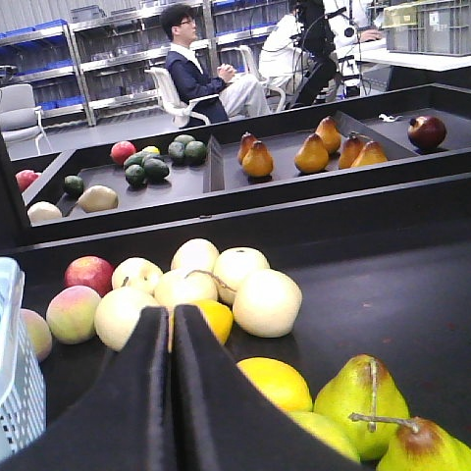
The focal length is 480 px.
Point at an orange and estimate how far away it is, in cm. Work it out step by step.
Position in the image: (281, 383)
Endpoints: (251, 358), (311, 409)
Size in pixels = sqrt((311 - 251)^2 + (409 - 358)^2) = 79 px
True size: about 6.9 cm
Depth = focal length * true size / size in pixels = 480 * 6.9 / 79 = 41.9 cm
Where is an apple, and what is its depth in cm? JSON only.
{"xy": [427, 130], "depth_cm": 109.6}
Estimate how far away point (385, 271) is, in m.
0.684
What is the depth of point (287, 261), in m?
0.765
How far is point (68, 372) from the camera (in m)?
0.607
